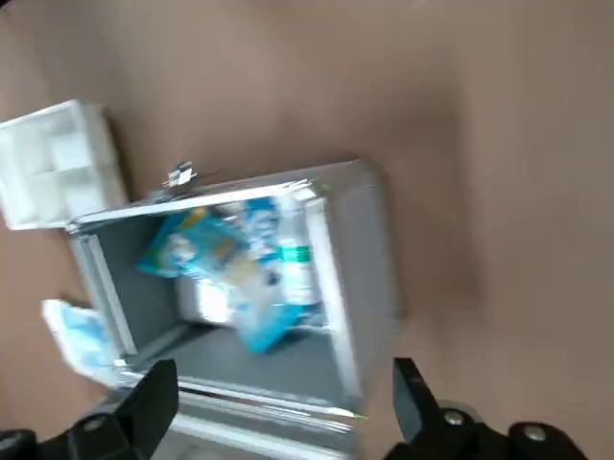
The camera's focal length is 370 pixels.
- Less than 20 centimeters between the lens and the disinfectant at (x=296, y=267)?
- Nope.
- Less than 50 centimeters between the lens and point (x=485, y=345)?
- Yep.
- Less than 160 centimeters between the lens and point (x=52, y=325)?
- Yep.
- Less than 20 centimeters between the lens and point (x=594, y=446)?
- Nope.
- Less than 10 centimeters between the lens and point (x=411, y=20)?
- Nope.
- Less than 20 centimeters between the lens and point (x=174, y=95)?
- Nope.
